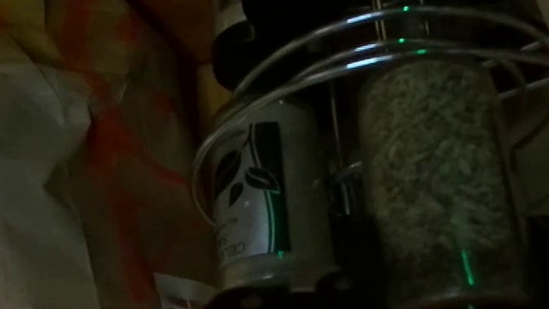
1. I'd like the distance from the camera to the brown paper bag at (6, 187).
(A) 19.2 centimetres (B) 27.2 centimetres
(B) 27.2 centimetres
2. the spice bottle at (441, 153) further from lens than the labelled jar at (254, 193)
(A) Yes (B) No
(B) No
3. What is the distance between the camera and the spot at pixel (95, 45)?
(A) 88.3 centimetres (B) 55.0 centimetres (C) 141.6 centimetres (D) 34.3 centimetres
(D) 34.3 centimetres
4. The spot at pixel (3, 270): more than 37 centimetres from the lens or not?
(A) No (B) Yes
(A) No
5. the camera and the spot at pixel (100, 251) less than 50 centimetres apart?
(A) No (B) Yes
(B) Yes
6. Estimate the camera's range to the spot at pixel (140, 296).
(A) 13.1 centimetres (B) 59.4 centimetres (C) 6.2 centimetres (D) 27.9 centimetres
(D) 27.9 centimetres
